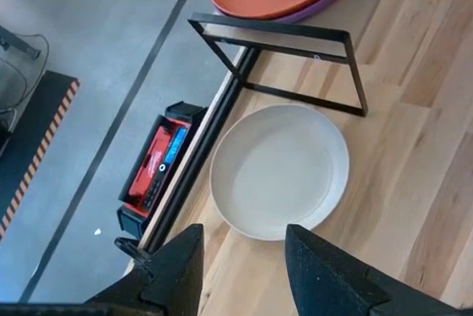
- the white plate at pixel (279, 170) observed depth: 48.4 cm
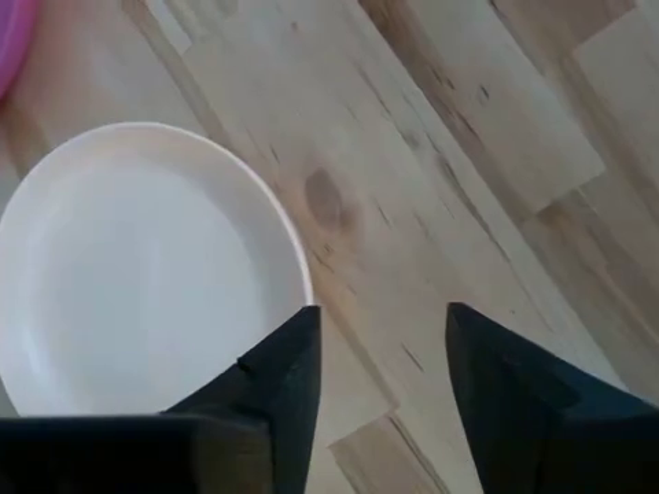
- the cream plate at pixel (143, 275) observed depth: 24.2 cm
